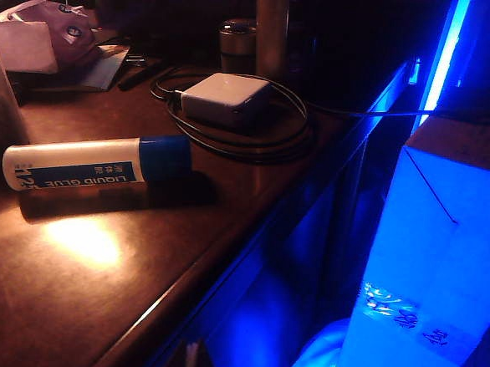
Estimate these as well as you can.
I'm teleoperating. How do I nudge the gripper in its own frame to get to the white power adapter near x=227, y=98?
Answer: 0.002 meters to the right, 0.039 meters down, 0.344 meters forward
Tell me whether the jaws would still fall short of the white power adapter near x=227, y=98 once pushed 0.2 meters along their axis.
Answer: yes
